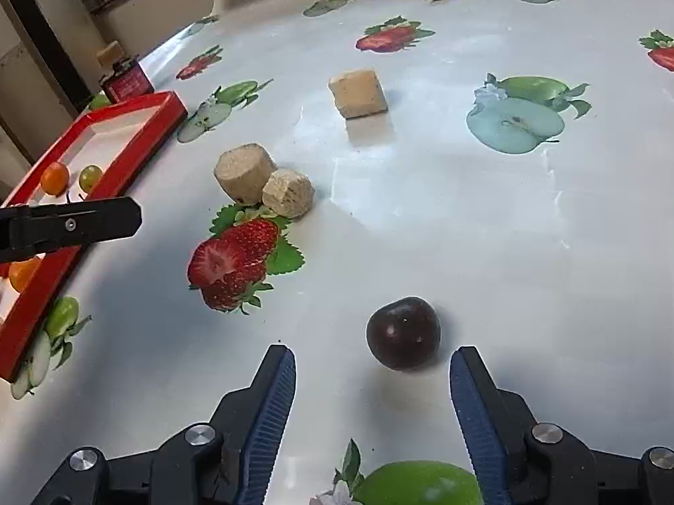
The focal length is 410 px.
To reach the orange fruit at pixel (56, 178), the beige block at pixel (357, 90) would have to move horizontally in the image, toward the left.
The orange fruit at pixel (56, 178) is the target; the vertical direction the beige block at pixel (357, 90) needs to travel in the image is down.
